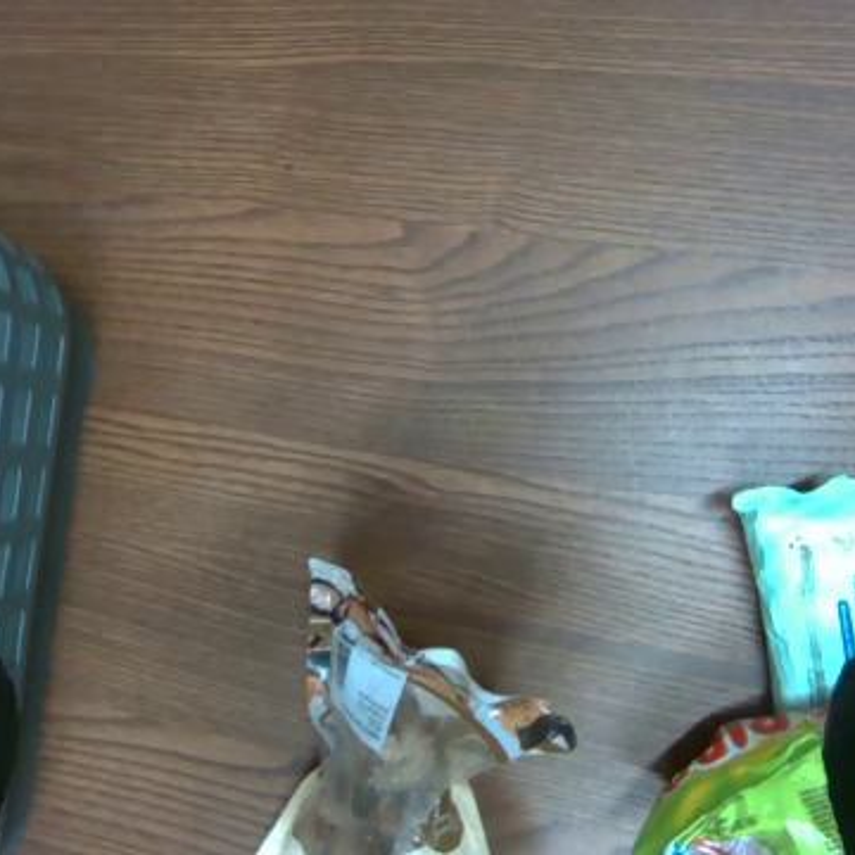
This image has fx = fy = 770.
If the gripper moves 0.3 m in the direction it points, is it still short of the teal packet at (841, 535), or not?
no
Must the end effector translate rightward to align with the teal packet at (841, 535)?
yes
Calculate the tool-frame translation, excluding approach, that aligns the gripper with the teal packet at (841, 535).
right 0.183 m and down 0.111 m
